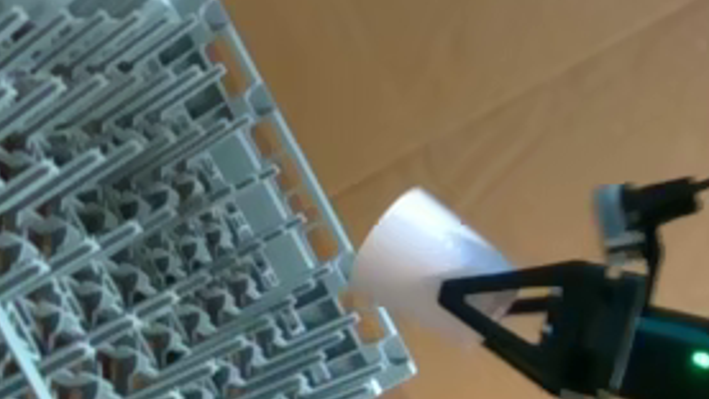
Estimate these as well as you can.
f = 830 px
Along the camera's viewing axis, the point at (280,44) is 101.6 cm out.
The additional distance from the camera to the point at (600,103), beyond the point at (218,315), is 22.7 cm.
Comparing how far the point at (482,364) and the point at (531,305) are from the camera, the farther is the point at (482,364).
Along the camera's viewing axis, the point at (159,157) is 71.4 cm out.
